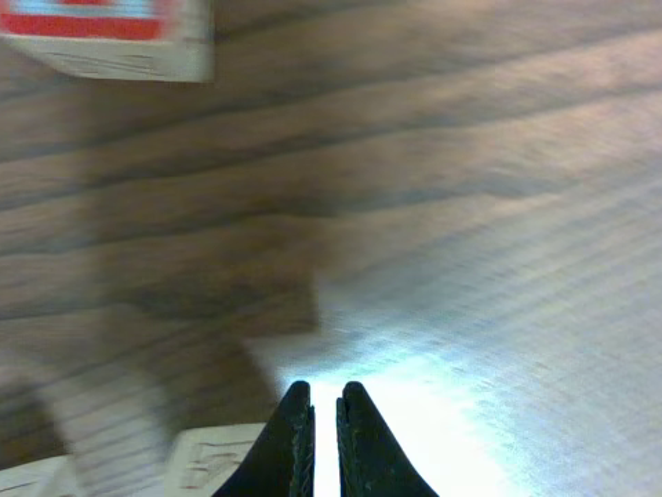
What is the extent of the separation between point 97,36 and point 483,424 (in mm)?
126

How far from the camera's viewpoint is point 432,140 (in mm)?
110

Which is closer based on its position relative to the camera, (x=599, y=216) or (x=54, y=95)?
(x=54, y=95)

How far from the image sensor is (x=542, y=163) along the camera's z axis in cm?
11.5

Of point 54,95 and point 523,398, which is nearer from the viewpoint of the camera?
point 54,95

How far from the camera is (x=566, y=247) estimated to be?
0.119m

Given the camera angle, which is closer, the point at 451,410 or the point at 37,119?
the point at 37,119

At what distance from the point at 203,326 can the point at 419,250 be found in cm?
5.7

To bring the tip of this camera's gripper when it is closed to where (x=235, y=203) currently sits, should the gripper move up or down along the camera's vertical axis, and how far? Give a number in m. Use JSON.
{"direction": "up", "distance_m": 0.045}

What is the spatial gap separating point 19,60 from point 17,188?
2.8cm

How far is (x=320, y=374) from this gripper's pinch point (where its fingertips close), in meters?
0.020

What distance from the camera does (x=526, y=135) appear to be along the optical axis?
0.371ft

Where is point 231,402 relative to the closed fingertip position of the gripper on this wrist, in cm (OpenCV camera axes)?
(-2.3, 0.5, 1.8)

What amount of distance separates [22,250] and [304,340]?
0.070m

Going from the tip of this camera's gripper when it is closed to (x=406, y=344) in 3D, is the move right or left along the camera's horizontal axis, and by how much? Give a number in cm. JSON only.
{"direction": "right", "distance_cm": 2.2}

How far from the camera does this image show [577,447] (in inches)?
5.03

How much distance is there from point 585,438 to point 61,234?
0.149 meters

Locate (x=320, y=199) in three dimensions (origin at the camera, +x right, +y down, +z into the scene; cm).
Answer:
(-0.3, -1.2, 10.9)

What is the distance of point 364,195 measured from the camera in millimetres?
110

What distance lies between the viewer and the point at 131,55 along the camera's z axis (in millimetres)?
81

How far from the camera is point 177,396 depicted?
4.40 inches

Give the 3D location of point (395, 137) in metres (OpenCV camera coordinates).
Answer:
(0.015, -0.027, 0.109)

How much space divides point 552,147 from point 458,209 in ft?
0.094

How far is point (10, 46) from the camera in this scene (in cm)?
9.6

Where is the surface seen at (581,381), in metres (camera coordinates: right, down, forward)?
(0.069, 0.037, 0.125)
